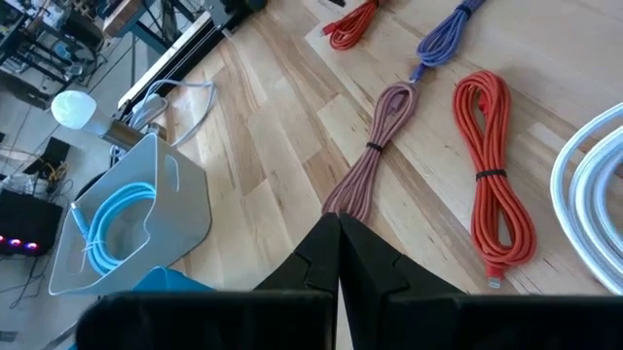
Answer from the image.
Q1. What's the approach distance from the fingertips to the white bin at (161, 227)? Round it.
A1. That'd be 20 cm.

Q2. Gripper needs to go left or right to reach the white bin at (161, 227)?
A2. The answer is left.

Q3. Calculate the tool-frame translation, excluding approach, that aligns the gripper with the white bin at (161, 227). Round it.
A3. Go 17 cm to the left and 11 cm down.

